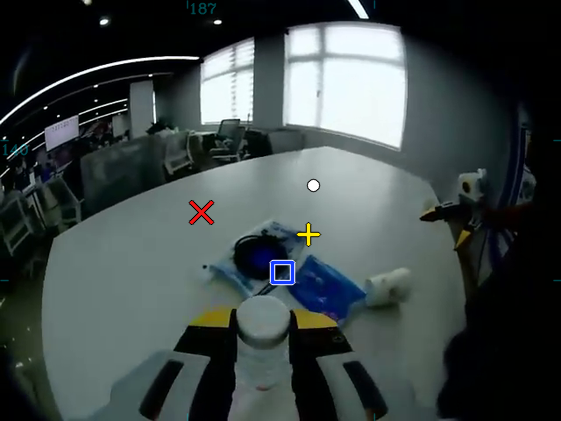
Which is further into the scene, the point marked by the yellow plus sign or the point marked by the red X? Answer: the point marked by the red X
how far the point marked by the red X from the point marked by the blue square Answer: 335 mm
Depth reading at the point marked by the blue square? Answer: 351 mm
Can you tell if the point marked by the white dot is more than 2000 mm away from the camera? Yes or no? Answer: no
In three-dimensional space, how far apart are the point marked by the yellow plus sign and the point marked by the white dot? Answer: 309 mm
